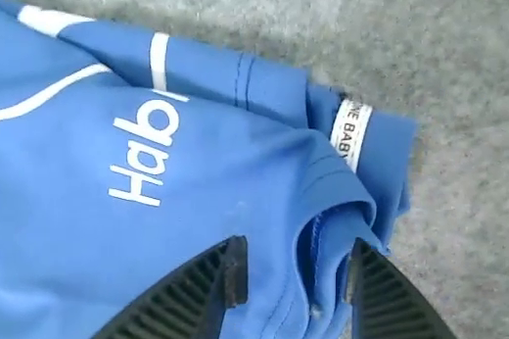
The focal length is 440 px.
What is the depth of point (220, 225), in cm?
16.1
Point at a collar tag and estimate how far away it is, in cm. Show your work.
Pixel: (352, 130)
Edge pixels: (332, 130), (363, 138)
Apparent size = sqrt((363 - 332)^2 + (138 - 130)^2) = 32 px
Physical size: about 1.2 cm
Distance from the camera = focal length * physical size / apparent size = 440 * 1.2 / 32 = 16.5 cm
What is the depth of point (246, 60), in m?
0.156
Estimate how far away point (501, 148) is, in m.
0.181
